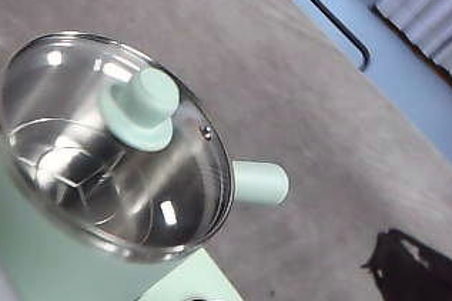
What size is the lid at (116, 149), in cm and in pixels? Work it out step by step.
Actual size ~ 15.1 cm
Edge pixels: (6, 66), (218, 226)
Apparent size = sqrt((218 - 6)**2 + (226 - 66)**2) = 266 px
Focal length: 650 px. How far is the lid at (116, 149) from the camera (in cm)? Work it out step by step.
Depth = focal length * actual size / apparent size = 650 * 15.1 / 266 = 36.9 cm
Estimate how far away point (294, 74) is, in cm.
85.6
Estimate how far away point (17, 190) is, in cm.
32.8
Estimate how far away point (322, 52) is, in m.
0.949
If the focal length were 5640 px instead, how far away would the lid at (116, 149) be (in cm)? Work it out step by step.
Depth = focal length * actual size / apparent size = 5640 * 15.1 / 266 = 320.2 cm
